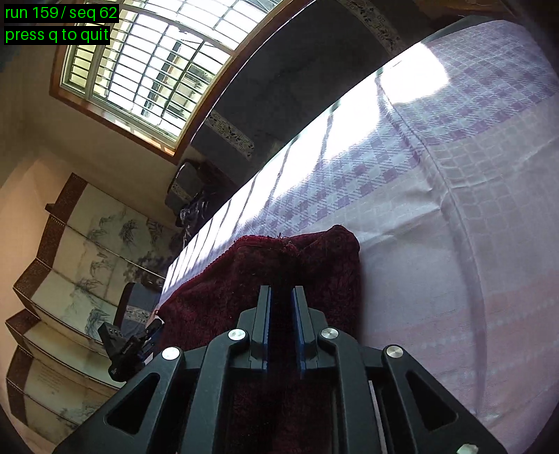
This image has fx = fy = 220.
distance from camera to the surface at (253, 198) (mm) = 378
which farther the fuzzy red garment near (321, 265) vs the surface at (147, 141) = surface at (147, 141)
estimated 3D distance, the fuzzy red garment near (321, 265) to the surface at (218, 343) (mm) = 88
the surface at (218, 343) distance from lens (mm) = 73
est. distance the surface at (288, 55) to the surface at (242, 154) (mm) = 663
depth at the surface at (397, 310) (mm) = 106
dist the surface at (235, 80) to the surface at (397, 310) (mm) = 1203
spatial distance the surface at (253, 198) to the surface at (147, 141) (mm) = 1619
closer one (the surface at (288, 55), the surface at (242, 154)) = surface at (288, 55)
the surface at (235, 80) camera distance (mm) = 891
